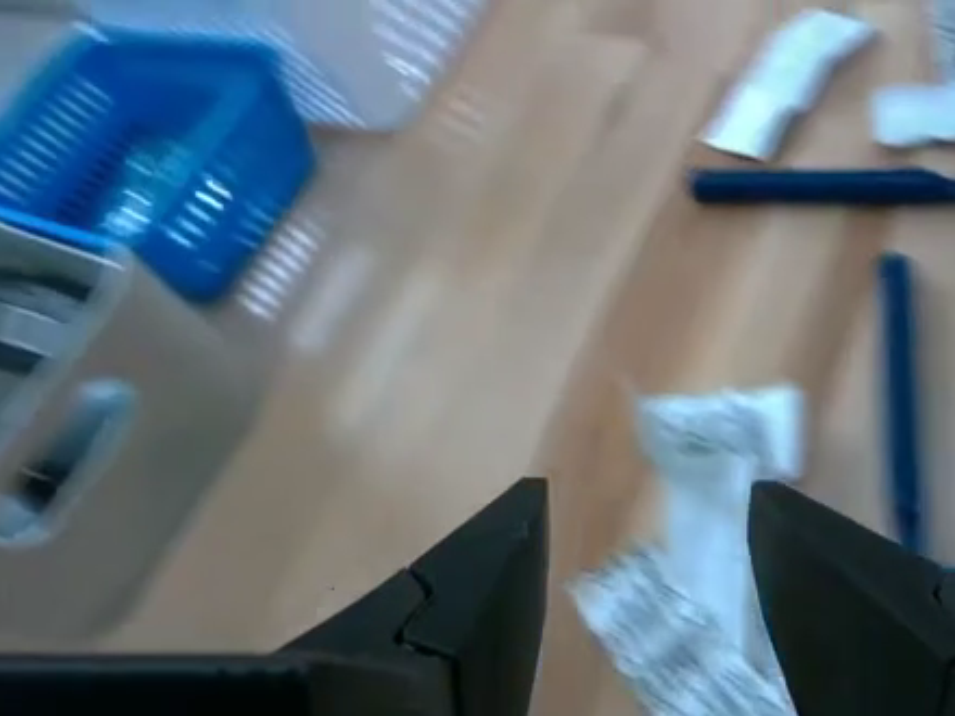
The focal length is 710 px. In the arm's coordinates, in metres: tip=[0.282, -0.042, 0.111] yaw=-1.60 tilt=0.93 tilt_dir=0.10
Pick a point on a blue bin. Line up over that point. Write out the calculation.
Blue bin: at (155, 126)
Spot straight below the gripper: (682, 657)
Error right in the image ~ -0.270 m
Error up in the image ~ 0.294 m
Image right, in the arm's axes = (cos(yaw), sin(yaw)) = (cos(-1.60), sin(-1.60)) = (-0.029, -1.000)
Image up, in the arm's axes = (-sin(yaw), cos(yaw)) = (1.000, -0.029)
Move = error right * image right + error up * image up = -0.270 * (-0.029, -1.000) + 0.294 * (1.000, -0.029) = (0.302, 0.261) m
Target = tip + move = (0.282, -0.042) + (0.302, 0.261) = (0.584, 0.219) m
Distance to move = sqrt(0.302**2 + 0.261**2) = 0.399 m
Lined up before the move (within 0.02 m)? 0.399 >= 0.02, so no
